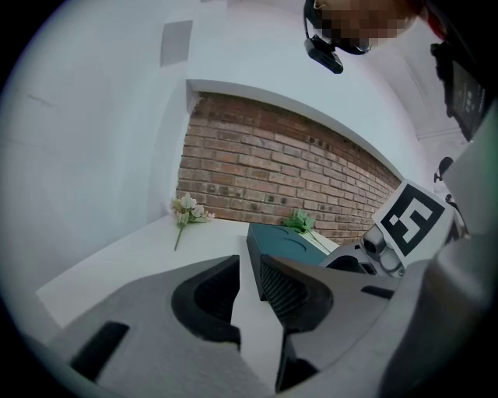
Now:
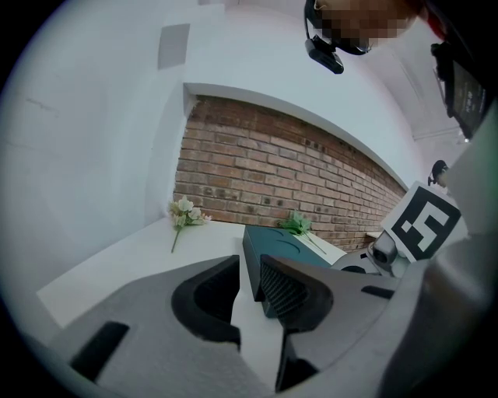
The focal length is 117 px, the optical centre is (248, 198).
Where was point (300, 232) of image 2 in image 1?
[304, 230]
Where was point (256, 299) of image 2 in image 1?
[262, 298]
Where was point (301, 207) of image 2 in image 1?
[305, 206]
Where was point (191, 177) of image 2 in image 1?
[194, 174]
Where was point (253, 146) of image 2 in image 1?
[257, 143]
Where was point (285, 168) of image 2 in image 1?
[289, 165]
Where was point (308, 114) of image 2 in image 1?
[312, 111]
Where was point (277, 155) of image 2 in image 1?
[281, 153]
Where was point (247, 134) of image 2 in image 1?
[251, 131]
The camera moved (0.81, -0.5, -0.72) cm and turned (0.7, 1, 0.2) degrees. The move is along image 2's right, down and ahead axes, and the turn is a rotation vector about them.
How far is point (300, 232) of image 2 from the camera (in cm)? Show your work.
Match in image 1: (304, 230)
Lens distortion: small
Without the rotation = (304, 230) rotated by (-0.7, -1, -0.2) degrees = (302, 231)
Shift in x = 302 - 300 = 2 px, too small to triangulate
Depth by eye ≈ 56.2 cm
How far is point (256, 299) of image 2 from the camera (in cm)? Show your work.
Match in image 1: (262, 298)
Lens distortion: too large to triangulate
Depth by eye ≈ 16.8 cm
